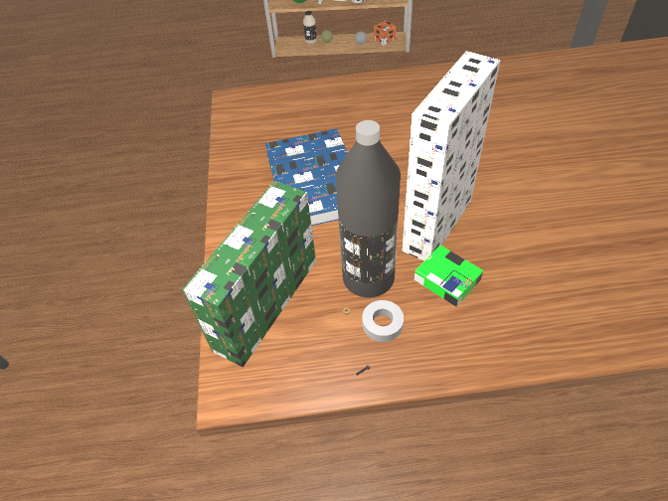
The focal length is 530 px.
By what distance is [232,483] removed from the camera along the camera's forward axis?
1.31 metres

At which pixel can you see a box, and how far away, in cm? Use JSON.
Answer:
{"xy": [446, 152], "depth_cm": 72.6}

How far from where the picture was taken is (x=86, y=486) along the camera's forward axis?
1327 mm

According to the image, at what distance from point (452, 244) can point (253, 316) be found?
0.38 meters

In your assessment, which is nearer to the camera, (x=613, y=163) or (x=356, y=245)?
(x=356, y=245)

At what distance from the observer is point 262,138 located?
3.763 feet

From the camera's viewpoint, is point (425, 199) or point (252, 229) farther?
point (425, 199)

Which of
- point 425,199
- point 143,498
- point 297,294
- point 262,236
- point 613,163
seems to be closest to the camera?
point 262,236

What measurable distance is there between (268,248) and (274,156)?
371mm

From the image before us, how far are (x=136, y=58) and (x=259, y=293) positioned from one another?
226.0 cm

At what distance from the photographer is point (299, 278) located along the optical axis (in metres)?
0.89

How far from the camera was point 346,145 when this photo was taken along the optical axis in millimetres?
1117

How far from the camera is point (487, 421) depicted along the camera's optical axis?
4.521 feet

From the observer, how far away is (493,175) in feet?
3.40

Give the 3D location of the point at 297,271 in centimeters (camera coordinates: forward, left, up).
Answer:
(86.7, 6.0, -3.5)

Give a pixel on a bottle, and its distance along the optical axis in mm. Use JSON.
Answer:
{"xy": [368, 214], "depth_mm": 717}

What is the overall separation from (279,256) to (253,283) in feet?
0.22

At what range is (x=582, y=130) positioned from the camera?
1.11 m

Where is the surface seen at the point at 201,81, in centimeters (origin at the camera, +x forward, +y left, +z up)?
(244.2, 61.2, 78.1)
